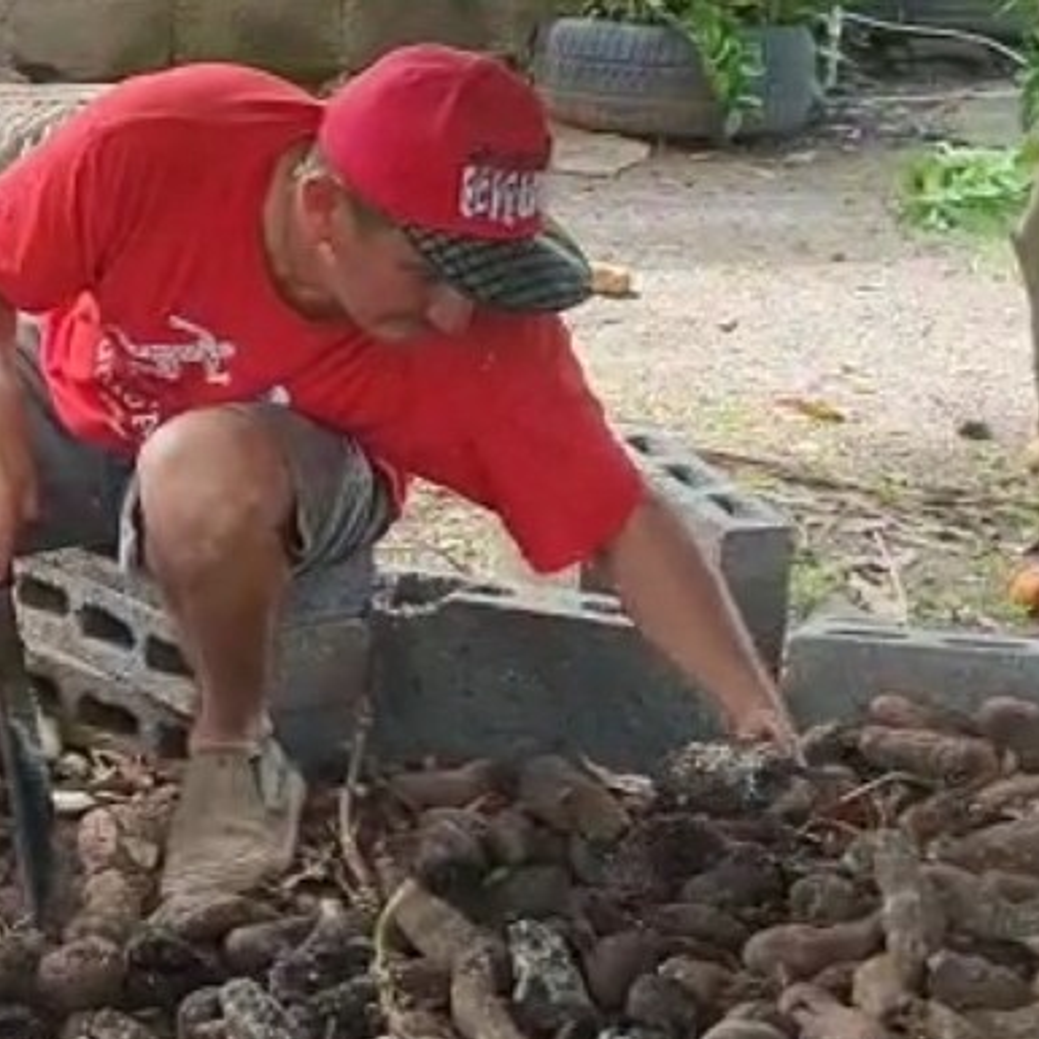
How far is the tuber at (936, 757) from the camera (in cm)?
336.1
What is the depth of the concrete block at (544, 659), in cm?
363.3
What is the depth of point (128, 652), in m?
3.592
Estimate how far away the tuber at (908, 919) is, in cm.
292.2
